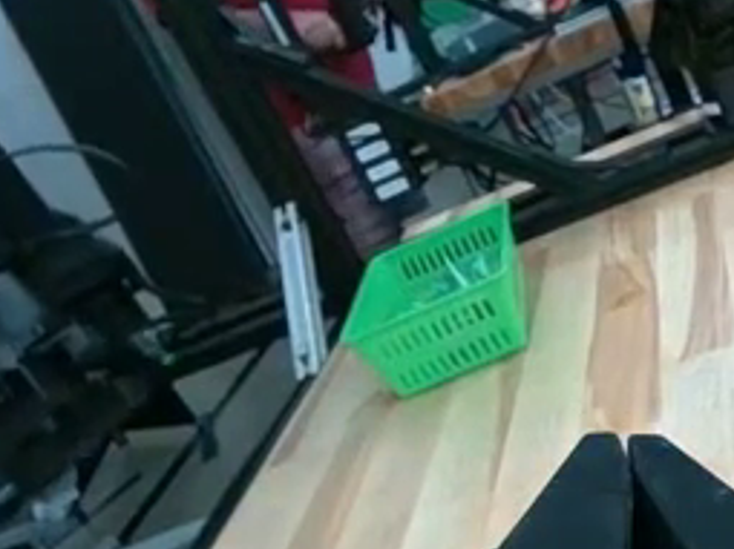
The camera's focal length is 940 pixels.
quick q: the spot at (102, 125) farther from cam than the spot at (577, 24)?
yes
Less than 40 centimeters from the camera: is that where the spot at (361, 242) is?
no
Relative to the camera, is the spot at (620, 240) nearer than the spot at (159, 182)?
yes
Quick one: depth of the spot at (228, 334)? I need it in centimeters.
89.9 centimeters
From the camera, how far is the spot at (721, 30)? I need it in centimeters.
66.1 centimeters
